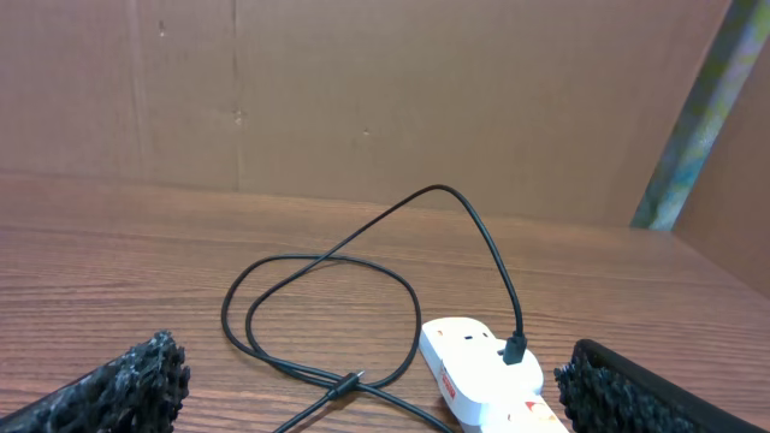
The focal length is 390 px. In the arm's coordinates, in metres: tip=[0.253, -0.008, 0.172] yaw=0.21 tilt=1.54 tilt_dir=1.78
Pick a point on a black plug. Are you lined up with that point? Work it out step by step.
Black plug: at (517, 342)
Spot straight below the gripper: below the picture
Gap right in the picture ≈ 0.106 m
Gap up in the picture ≈ 0.132 m
Picture right, in the arm's axes = (cos(yaw), sin(yaw)) = (cos(0.21), sin(0.21)) = (0.978, 0.208)
Picture up, in the arm's axes = (-sin(yaw), cos(yaw)) = (-0.208, 0.978)
Move = gap right * picture right + gap up * picture up = 0.106 * (0.978, 0.208) + 0.132 * (-0.208, 0.978) = (0.076, 0.151) m
Target = tip + move = (0.253, -0.008) + (0.076, 0.151) = (0.329, 0.143) m
Length of the move = sqrt(0.076^2 + 0.151^2) = 0.169 m
Lined up (within 0.02 m)? 0.169 >= 0.02, so no
